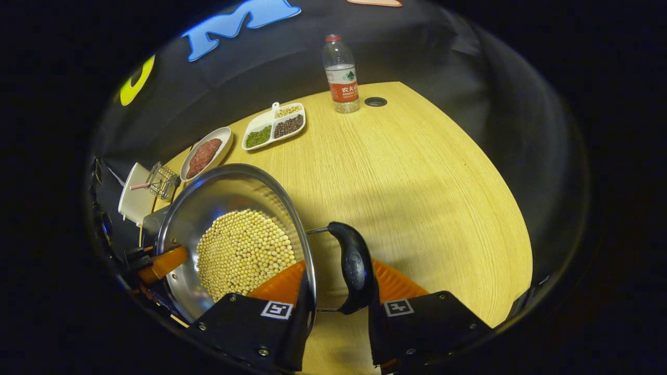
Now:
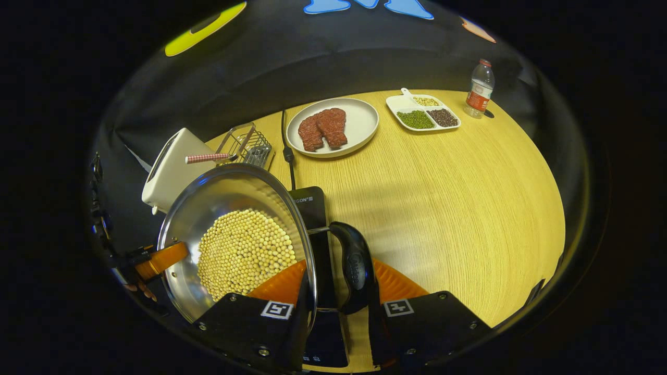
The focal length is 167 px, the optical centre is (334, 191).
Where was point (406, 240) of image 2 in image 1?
hidden
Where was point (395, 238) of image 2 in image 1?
hidden
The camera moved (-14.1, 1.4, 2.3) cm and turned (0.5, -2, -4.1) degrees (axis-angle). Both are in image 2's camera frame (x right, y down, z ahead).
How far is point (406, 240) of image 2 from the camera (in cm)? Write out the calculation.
In image 1: hidden, so can't triangulate
Depth ≈ 18.8 cm
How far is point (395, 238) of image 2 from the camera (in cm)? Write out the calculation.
In image 1: hidden, so can't triangulate
Depth ≈ 19.3 cm
